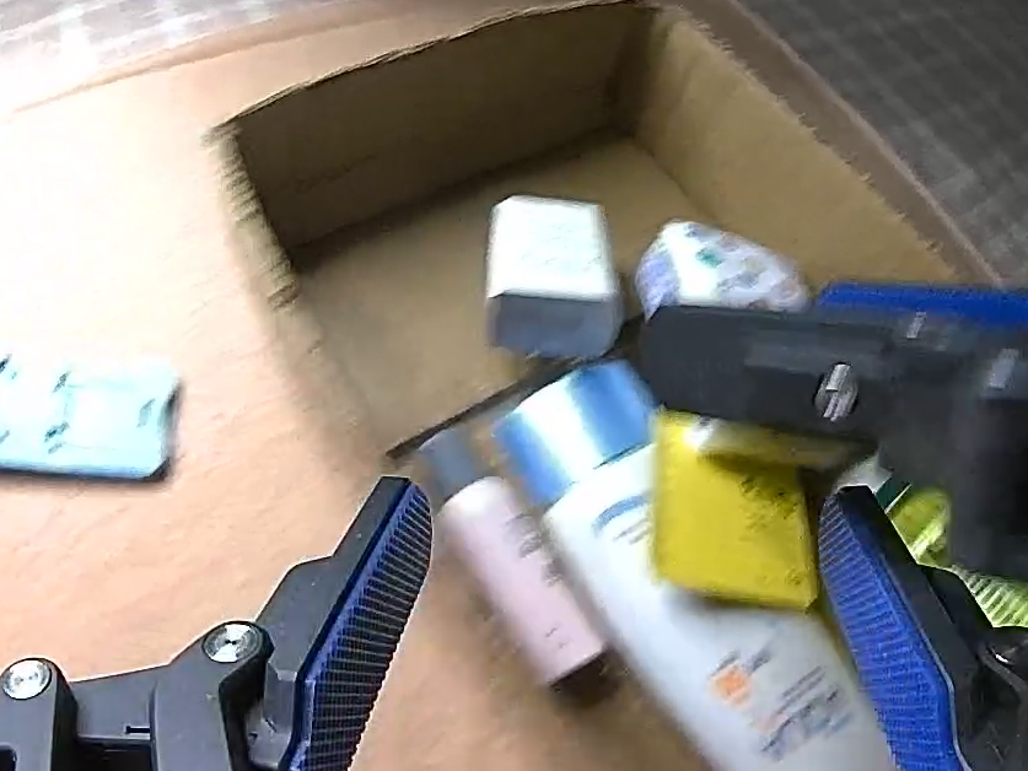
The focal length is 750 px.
In pixel coordinates where y counts downward from the top row, which of the light blue card at x=69, y=420 or the white sunscreen bottle at x=744, y=659 has the smaller y value?

The light blue card

Which of the patterned tissue pack at x=721, y=264 or the white sunscreen bottle at x=744, y=659 would a wiper moving upward from the image's bottom border reach sooner?

The white sunscreen bottle

Say the open cardboard box at x=721, y=95 is blown leftward. Does it drift toward the middle or the edge of the image?

The middle

To slide the white sunscreen bottle at x=744, y=659 toward the thin pink bottle at x=518, y=580, which way do I push it, left or right, from the camera's view?

Left

Splitting the image with a vertical line between the light blue card at x=69, y=420 and the white sunscreen bottle at x=744, y=659, is the white sunscreen bottle at x=744, y=659 in the right or left part?

Right

Name the side of the light blue card at x=69, y=420 where the thin pink bottle at x=518, y=580 is, left or right.

Right

